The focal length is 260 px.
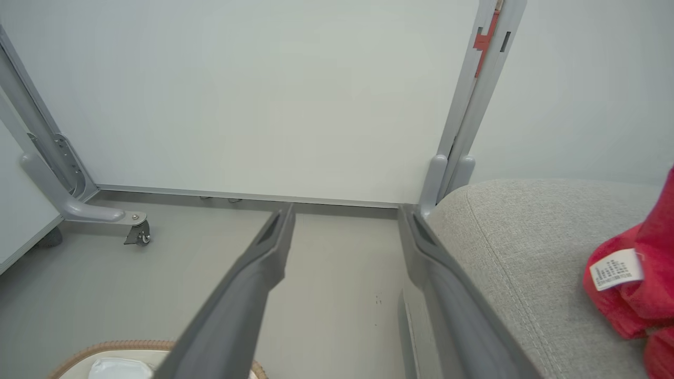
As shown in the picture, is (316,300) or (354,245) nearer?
(316,300)

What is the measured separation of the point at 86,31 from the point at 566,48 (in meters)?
0.941

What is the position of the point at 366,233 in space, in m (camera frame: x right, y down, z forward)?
(0.085, 0.127, 0.729)

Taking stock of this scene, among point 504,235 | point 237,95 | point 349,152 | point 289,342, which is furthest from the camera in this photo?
point 349,152

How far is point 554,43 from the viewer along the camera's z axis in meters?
0.467

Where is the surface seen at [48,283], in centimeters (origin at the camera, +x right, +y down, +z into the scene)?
(-66.8, 22.2, 56.7)

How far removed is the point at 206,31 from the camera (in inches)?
19.22

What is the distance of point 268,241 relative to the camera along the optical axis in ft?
0.285

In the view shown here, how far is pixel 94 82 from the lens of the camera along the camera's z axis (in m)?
0.557

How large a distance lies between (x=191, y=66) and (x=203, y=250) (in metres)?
0.435

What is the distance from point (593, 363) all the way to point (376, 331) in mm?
394

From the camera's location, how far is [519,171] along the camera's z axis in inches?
25.18

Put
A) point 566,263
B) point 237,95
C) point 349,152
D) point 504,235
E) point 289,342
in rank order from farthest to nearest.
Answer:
1. point 349,152
2. point 237,95
3. point 289,342
4. point 504,235
5. point 566,263

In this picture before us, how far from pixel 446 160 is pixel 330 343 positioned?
47.1cm

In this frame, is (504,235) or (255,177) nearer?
(504,235)

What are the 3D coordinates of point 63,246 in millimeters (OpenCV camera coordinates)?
(-718, 154, 654)

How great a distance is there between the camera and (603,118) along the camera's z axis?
54.2cm

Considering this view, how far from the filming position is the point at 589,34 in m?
0.450

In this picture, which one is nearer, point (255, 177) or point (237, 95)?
point (237, 95)

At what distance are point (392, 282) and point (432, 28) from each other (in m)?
0.536

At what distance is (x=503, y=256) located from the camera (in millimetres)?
264

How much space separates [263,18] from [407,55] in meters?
0.281

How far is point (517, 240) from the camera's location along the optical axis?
269 millimetres
